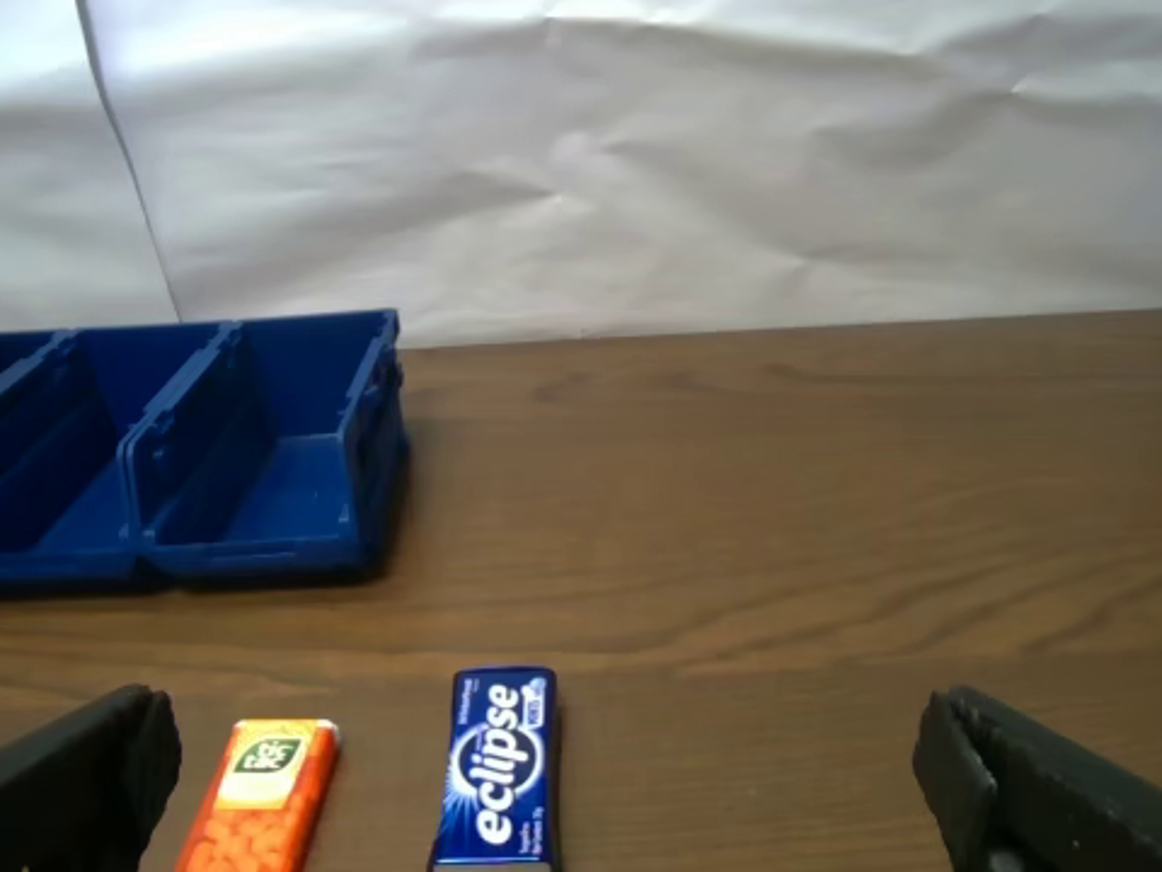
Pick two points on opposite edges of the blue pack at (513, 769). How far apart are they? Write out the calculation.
Physical size ≈ 3.5 cm
Edges: (446, 769), (553, 769)
Size in pixels = 553 − 446 = 107 px
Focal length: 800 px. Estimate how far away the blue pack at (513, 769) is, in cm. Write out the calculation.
Depth = focal length × physical size / size in pixels = 800 × 3.5 / 107 = 26.2 cm
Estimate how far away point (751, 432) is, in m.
0.493
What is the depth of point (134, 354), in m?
0.475
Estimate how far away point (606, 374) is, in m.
0.571
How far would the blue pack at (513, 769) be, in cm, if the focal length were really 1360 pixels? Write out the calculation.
Depth = focal length × physical size / size in pixels = 1360 × 3.5 / 107 = 44.5 cm
